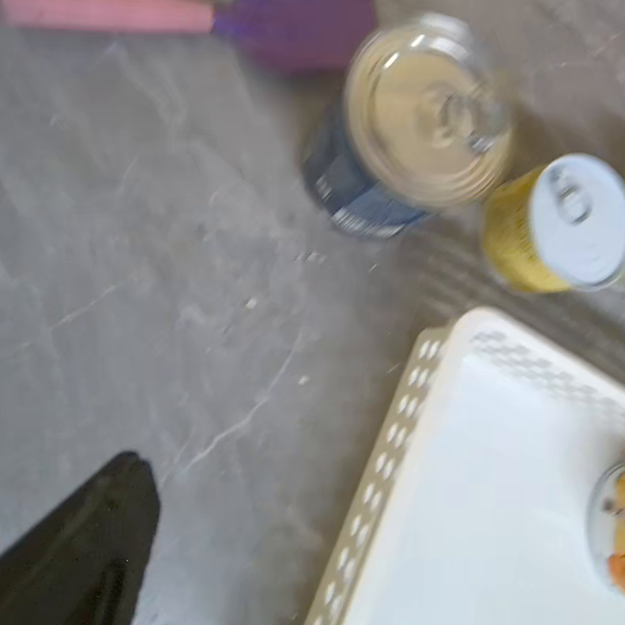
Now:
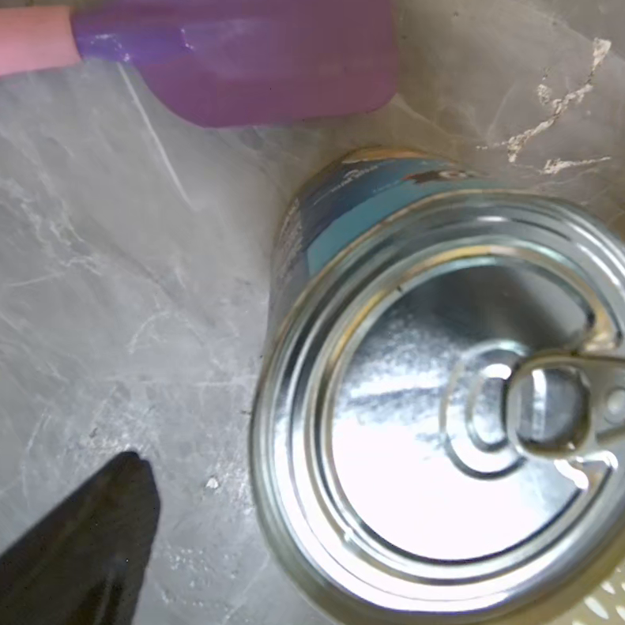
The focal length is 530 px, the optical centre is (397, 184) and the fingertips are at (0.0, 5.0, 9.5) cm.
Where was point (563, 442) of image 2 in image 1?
[471, 138]
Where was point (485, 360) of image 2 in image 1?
[435, 99]
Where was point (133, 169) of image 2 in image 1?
[226, 98]
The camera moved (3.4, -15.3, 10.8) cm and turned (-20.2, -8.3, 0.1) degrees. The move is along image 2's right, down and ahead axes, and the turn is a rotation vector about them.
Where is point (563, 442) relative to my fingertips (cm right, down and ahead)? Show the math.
In image 1: (471, 138)
Lens distortion: small
Without the rotation = (471, 138) rotated by (20.2, 8.3, -0.1) degrees = (564, -71)
Parallax in y = -71 - 442 = -513 px
Pixels from centre = -71 - 184 = -255 px
Depth = (focal length * move down - pixels from centre * move ahead) / parallax = (530 * (-15.3) - (-255) * 10.8) / (-513) = (-8109 - (-2754)) / (-513) = -5355 / (-513) = 10.4 cm
Right of the camera ≈ 3.3 cm
Down from the camera ≈ 4.8 cm
From the fingertips = (right, down, depth) - fingertips = (3.3, 4.8, 10.4) - (0.0, 5.0, 9.5) = (3.3, -0.2, 0.9) cm
Between the fingers? maybe
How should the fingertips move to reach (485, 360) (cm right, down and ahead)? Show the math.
In image 1: (435, 99)
Lens distortion: small
Without the rotation = (435, 99) rotated by (20.2, 8.3, -0.1) degrees = (525, -119)
Parallax in y = -119 - 360 = -479 px
Pixels from centre = -119 - 184 = -303 px
Depth = (focal length * move down - pixels from centre * move ahead) / parallax = (530 * (-15.3) - (-303) * 10.8) / (-479) = (-8109 - (-3272.4)) / (-479) = -4836.6 / (-479) = 10.1 cm
Right of the camera ≈ 1.7 cm
Down from the camera ≈ 3.2 cm
From the fingertips = (right, down, depth) - fingertips = (1.7, 3.2, 10.1) - (0.0, 5.0, 9.5) = (1.7, -1.8, 0.6) cm
Between the fingers? maybe
